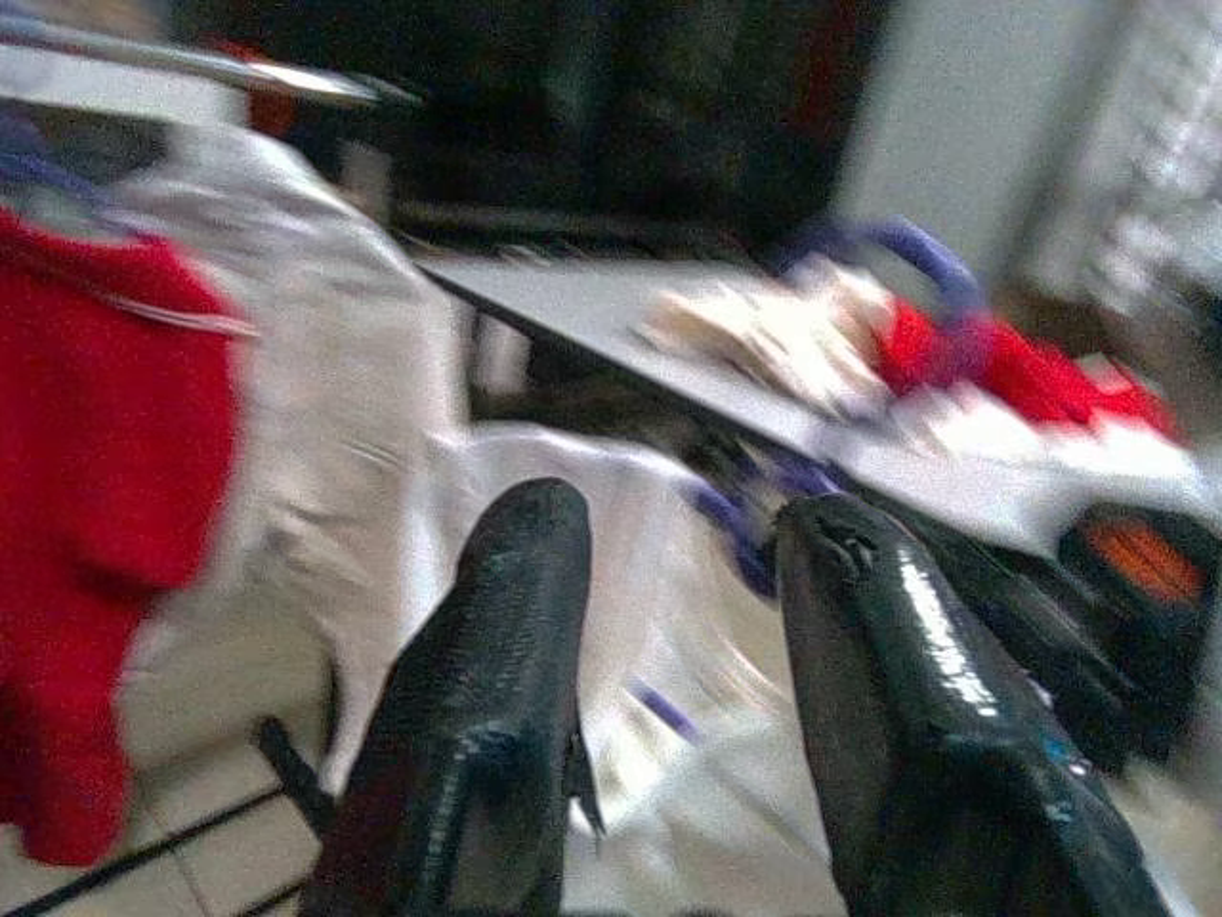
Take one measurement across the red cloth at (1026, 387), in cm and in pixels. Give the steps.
Real size ~ 8.2 cm
Edges: (1021, 413), (1036, 342)
Size in the image = sqrt((1036 - 1021)**2 + (413 - 342)**2) = 73 px
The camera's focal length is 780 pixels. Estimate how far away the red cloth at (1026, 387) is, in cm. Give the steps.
Distance from the camera = focal length * real size / size in the image = 780 * 8.2 / 73 = 87.6 cm
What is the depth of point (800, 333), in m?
0.79
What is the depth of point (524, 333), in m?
0.81
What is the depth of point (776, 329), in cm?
78.9
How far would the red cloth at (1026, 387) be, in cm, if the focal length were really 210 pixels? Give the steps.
Distance from the camera = focal length * real size / size in the image = 210 * 8.2 / 73 = 23.6 cm
